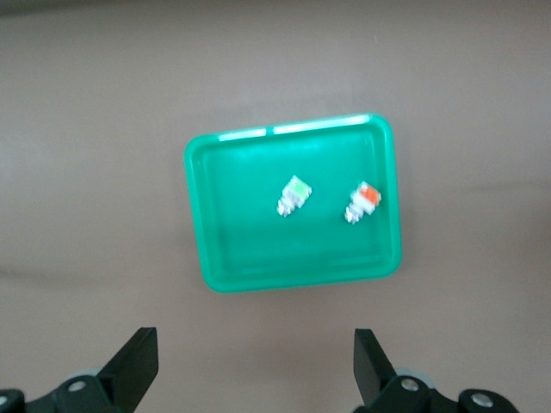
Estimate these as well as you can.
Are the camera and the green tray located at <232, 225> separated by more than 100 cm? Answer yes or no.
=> No.
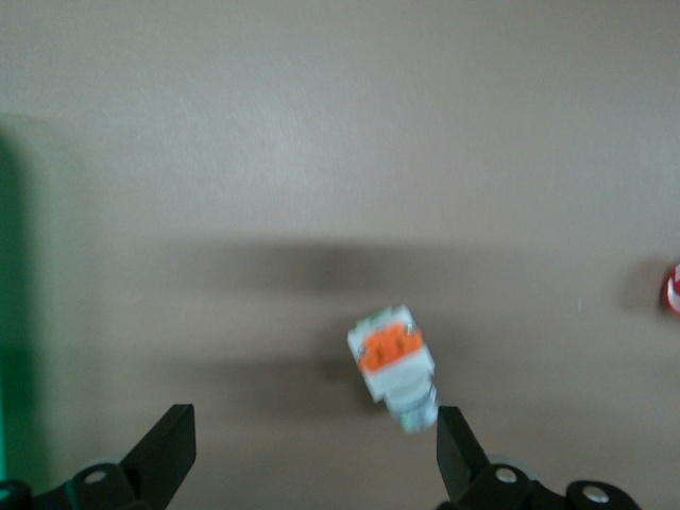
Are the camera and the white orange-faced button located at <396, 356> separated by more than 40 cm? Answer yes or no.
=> No.
